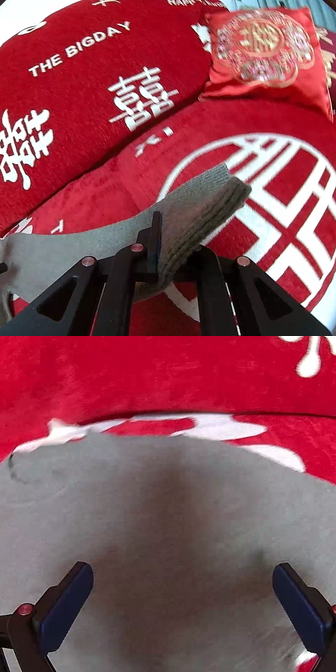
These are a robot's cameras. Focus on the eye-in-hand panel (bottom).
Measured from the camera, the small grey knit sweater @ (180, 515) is 15.0 centimeters away.
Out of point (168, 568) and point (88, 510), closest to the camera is point (168, 568).
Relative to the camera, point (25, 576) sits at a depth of 14.0 centimeters.
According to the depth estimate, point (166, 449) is 18.4 centimeters from the camera.
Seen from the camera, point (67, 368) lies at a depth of 16.4 centimeters.
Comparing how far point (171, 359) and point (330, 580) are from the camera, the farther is point (171, 359).
